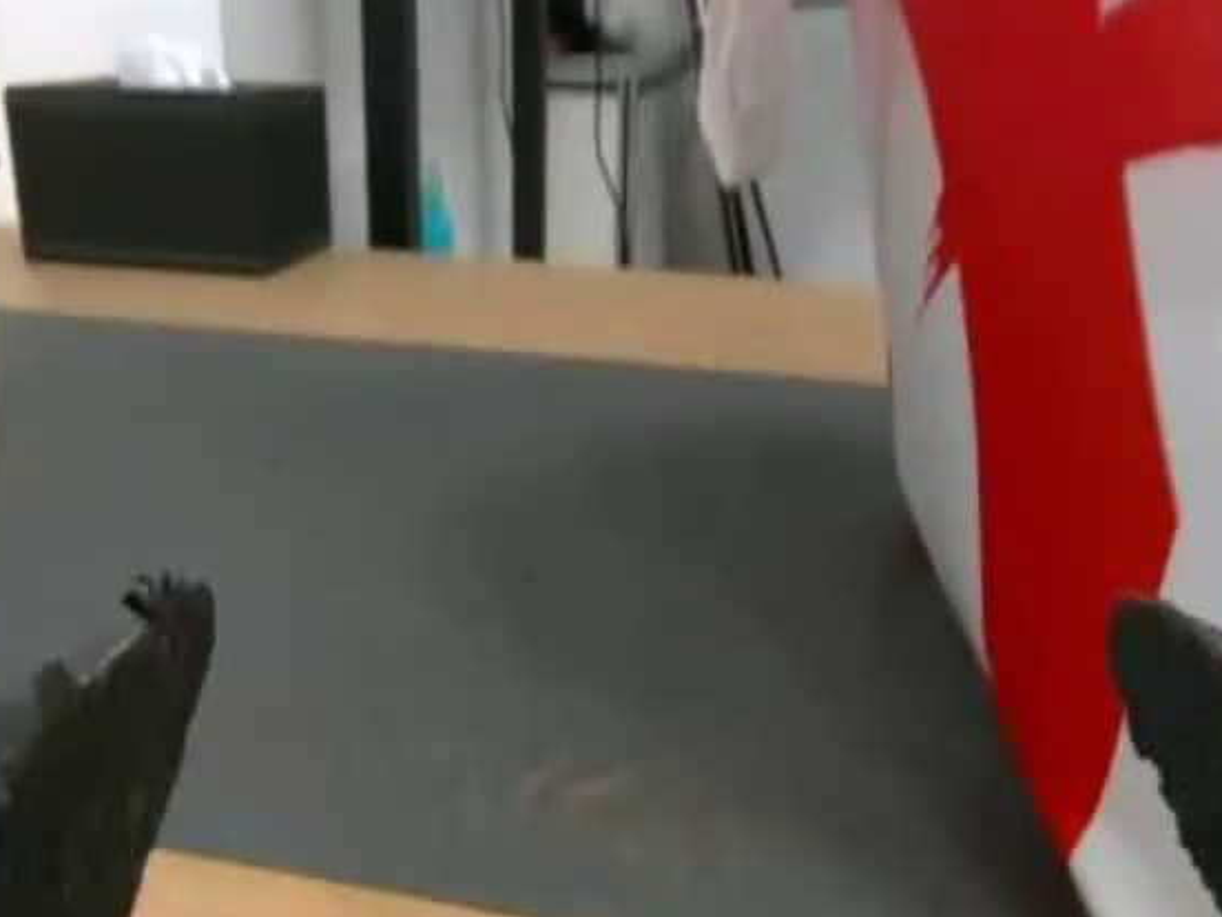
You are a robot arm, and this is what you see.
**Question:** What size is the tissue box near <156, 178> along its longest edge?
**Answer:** close to 0.228 metres

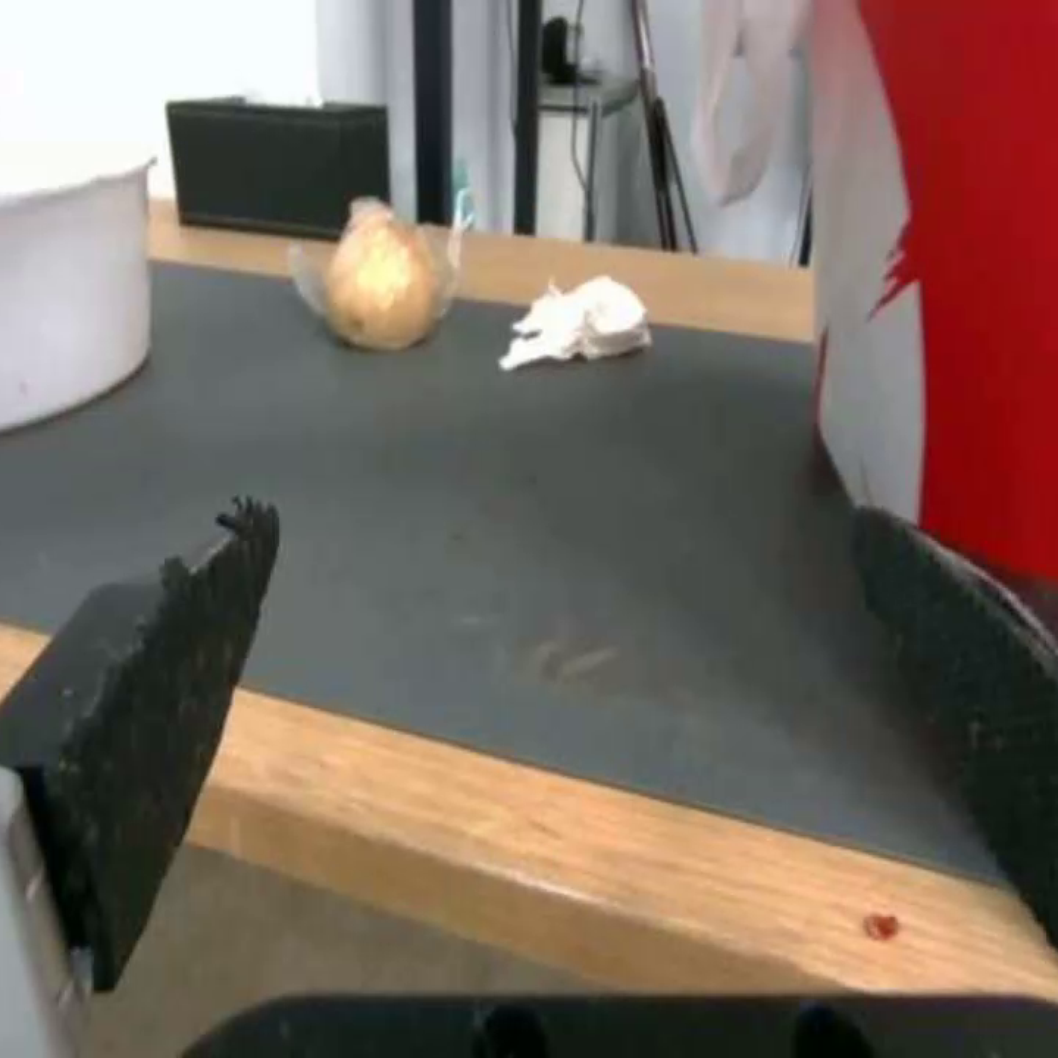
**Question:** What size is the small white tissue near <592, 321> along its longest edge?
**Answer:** close to 0.090 metres

